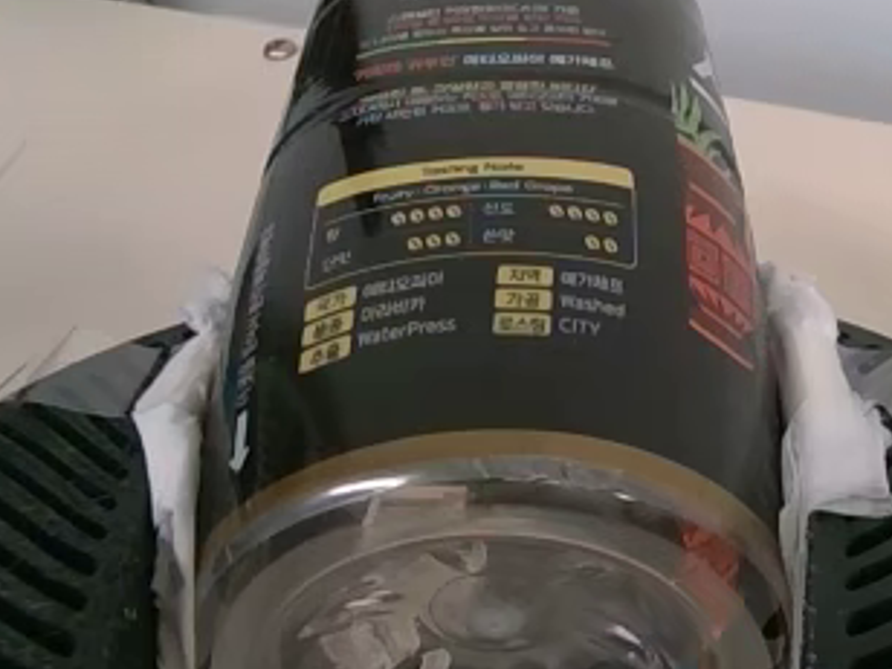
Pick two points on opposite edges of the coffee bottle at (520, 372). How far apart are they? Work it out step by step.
Actual size ≈ 5.3 cm
Edges: (218, 372), (780, 372)
Size in the image = 780 - 218 = 562 px
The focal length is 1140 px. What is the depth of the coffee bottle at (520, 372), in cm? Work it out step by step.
Depth = focal length × actual size / size in the image = 1140 × 5.3 / 562 = 10.8 cm
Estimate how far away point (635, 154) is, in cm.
11.3
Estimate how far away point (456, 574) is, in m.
0.095
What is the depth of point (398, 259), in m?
0.102
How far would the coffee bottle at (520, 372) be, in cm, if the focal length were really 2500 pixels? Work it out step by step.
Depth = focal length × actual size / size in the image = 2500 × 5.3 / 562 = 23.6 cm
